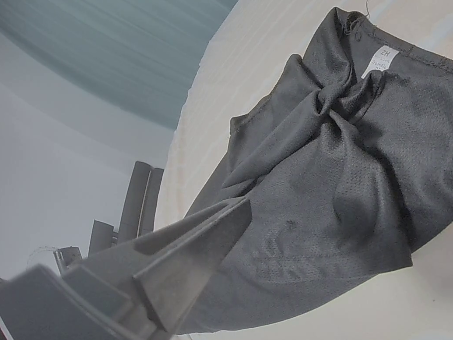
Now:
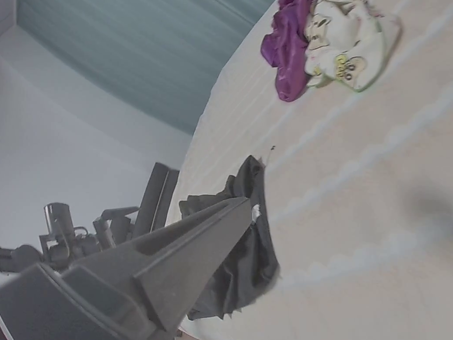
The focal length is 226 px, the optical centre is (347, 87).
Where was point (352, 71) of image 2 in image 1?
out of view
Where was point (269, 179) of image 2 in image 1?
[385, 17]
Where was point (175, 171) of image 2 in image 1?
[158, 168]
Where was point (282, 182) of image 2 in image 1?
out of view
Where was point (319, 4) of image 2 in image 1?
out of view
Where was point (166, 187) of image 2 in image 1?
[150, 187]
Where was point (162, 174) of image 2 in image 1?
[144, 173]
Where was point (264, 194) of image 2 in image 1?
[386, 34]
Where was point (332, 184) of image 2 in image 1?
out of view
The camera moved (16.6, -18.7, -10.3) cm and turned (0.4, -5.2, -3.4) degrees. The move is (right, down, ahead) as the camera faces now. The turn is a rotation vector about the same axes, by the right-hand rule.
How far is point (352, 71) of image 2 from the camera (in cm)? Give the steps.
In image 1: out of view, so can't triangulate
Estimated depth ≈ 26.5 cm
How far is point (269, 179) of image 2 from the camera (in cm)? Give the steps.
In image 1: (385, 17)
Lens distortion: too large to triangulate
Estimated depth ≈ 29.5 cm
